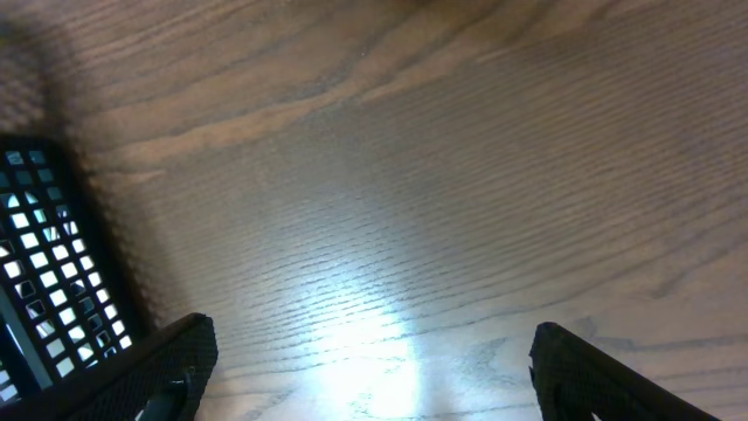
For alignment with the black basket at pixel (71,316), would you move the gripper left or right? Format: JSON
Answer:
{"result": "left"}
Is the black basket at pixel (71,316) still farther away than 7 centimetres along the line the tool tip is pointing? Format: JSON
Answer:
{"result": true}
